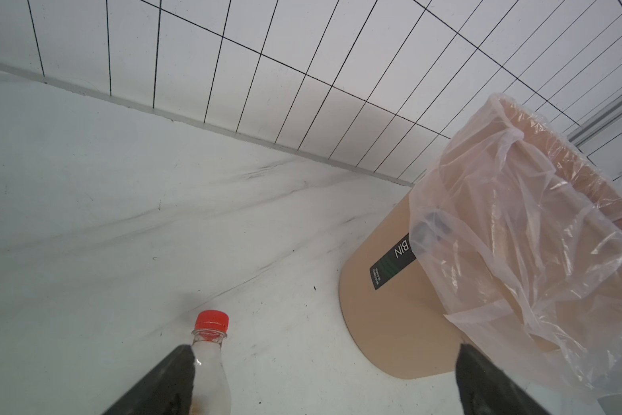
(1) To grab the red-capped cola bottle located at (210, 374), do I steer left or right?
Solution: Left
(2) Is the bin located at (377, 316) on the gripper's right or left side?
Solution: Right
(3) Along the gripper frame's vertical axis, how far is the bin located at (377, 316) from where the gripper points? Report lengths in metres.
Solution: 0.165 metres down
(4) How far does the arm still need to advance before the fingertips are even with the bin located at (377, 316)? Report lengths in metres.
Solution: Roughly 0.162 metres
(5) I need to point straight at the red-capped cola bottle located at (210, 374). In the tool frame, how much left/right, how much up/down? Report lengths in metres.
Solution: 0.087 metres to the left, then 0.133 metres down
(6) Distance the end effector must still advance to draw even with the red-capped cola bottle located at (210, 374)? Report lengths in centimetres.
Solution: Roughly 7.8 centimetres
